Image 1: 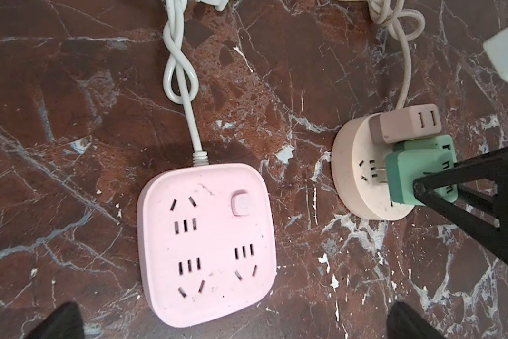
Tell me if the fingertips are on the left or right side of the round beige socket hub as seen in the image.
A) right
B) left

B

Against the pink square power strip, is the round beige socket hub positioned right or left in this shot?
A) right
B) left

A

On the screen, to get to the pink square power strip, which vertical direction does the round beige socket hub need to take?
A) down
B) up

A

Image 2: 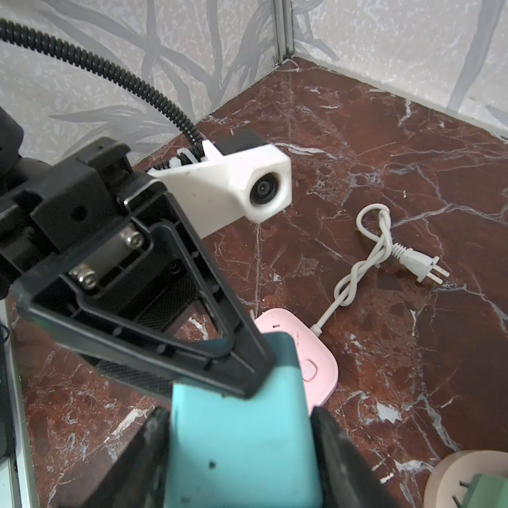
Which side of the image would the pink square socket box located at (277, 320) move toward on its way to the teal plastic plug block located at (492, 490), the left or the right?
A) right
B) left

A

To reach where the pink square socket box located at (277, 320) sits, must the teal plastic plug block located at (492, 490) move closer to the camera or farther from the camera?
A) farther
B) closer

A

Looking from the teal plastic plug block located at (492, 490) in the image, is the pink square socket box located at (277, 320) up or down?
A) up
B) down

A

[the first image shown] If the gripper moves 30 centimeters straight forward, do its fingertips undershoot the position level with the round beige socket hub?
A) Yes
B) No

B

